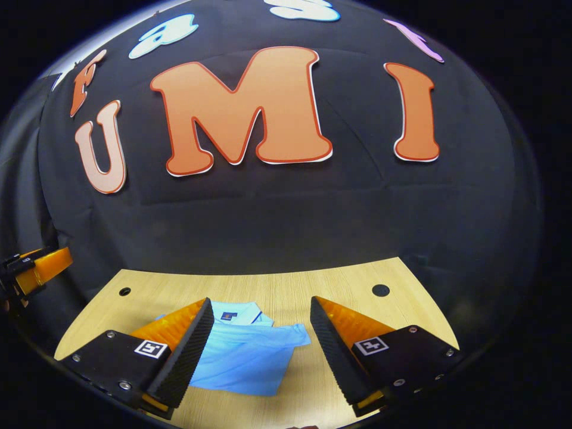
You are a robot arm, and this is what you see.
1. How far into the scene is the light blue shirt at (248, 354), counting from the camera in cm? Just the number.
29.0
2. Which would the camera see as farther away: pixel (295, 218) or pixel (209, 176)?
pixel (295, 218)
3. What's the distance to the wooden table at (345, 286) from the camera position in cm? Just the number.
49.7
